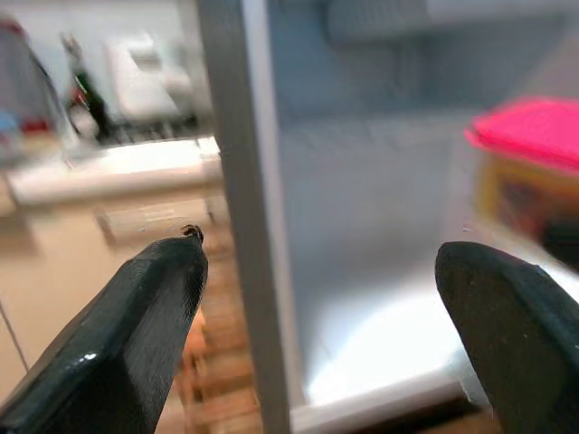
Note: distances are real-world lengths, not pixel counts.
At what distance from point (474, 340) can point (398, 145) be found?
0.382 metres

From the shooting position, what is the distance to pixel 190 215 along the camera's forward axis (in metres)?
0.668

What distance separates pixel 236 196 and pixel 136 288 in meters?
0.151

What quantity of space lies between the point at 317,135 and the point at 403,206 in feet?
0.524

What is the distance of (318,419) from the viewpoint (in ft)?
0.973

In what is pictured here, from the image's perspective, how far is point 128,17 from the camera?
0.969m

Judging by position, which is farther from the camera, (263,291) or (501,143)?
(263,291)

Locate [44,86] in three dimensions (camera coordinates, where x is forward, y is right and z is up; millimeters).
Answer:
(924, -628, 335)

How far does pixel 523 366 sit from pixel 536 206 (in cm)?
14.2

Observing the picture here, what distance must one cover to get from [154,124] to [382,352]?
0.734 m

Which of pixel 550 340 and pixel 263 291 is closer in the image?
pixel 550 340

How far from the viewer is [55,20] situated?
0.931m

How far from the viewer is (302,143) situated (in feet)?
1.334

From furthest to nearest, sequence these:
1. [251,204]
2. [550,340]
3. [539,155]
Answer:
[251,204] → [539,155] → [550,340]

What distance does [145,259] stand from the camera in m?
0.077

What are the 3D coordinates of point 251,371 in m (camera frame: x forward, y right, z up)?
(0.267, -0.030, -0.112)

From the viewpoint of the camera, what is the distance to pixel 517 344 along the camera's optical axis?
6.8cm

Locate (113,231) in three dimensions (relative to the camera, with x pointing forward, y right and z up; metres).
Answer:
(0.646, -0.315, -0.023)

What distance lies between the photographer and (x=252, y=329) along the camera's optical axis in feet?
0.832

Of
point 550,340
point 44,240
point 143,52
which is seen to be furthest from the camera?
point 143,52

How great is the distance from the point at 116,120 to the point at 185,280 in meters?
1.064

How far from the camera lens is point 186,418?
0.346 m

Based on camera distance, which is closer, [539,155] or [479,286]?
[479,286]
